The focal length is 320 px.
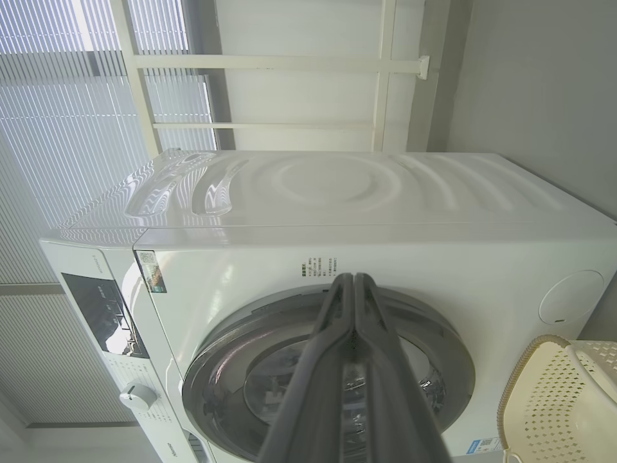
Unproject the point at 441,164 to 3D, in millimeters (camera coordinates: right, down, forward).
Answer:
(298, -152, 698)

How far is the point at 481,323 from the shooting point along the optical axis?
446 millimetres

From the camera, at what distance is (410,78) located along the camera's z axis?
1168mm

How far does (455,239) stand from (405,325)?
0.13 m

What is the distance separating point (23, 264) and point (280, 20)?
1.51 meters

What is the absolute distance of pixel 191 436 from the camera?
62.1cm

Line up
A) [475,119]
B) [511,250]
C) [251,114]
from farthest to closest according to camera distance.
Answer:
[251,114]
[475,119]
[511,250]

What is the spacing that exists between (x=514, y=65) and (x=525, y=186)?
389 millimetres

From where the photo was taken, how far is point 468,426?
1.833ft

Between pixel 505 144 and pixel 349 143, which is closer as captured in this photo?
pixel 505 144

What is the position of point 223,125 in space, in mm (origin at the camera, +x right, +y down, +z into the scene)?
(-304, -382, 1214)

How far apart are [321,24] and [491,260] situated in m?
1.06

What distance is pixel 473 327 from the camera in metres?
0.45

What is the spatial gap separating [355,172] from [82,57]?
1.09m

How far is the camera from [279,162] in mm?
710

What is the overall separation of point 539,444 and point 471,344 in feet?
0.90

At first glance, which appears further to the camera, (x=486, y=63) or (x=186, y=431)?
(x=486, y=63)

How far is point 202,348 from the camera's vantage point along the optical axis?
452mm

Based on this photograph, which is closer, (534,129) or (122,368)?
(122,368)

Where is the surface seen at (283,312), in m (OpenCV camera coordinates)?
(-0.035, 0.108, 0.422)

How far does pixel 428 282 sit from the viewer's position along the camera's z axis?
1.380 ft

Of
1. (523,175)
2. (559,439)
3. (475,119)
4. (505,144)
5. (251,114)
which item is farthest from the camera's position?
(251,114)

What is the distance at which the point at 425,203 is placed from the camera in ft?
1.67
